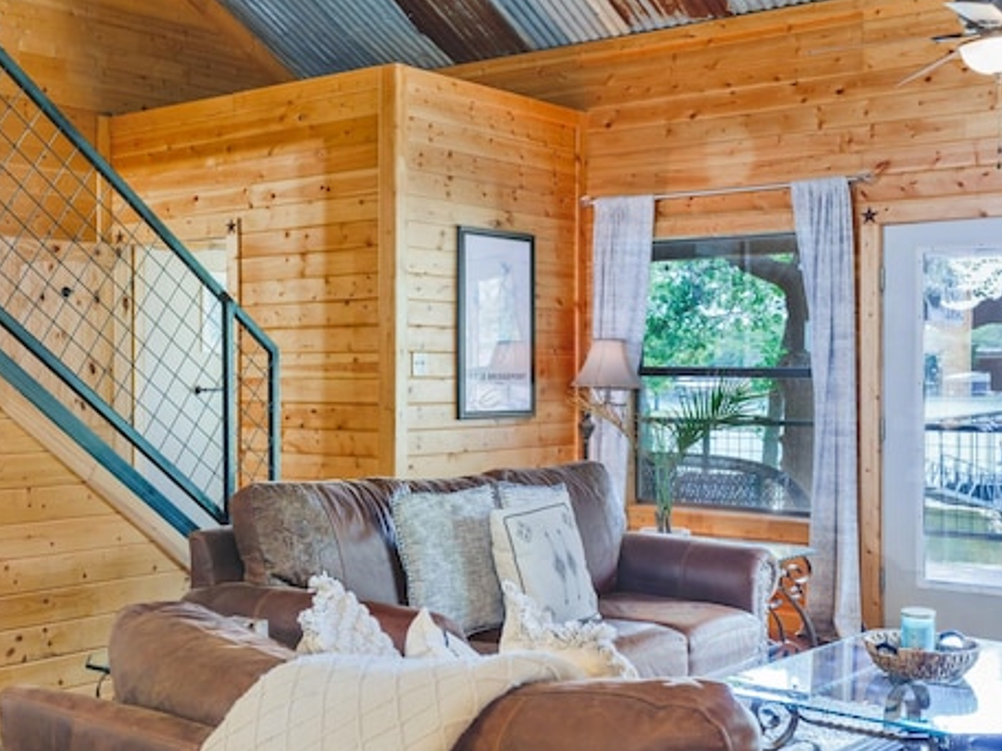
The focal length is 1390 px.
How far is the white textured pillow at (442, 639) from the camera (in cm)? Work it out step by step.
Edges: (403, 652), (477, 652)
Real span ≈ 13.8 cm
Apparent span = 477 - 403 = 74 px
Depth = focal length * real span / apparent span = 1390 * 13.8 / 74 = 259.2 cm
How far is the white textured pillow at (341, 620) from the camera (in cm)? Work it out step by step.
Edges: (296, 651), (399, 651)
Real span ≈ 19.6 cm
Apparent span = 399 - 296 = 103 px
Depth = focal length * real span / apparent span = 1390 * 19.6 / 103 = 264.5 cm
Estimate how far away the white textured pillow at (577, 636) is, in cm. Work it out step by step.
Edges: (500, 635), (639, 676)
Real span ≈ 24.5 cm
Apparent span = sqrt((639 - 500)^2 + (676 - 635)^2) = 145 px
Depth = focal length * real span / apparent span = 1390 * 24.5 / 145 = 234.9 cm
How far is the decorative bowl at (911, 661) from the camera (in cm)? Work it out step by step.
Edges: (864, 647), (980, 652)
Real span ≈ 32.6 cm
Apparent span = sqrt((980 - 864)^2 + (652 - 647)^2) = 116 px
Depth = focal length * real span / apparent span = 1390 * 32.6 / 116 = 390.6 cm
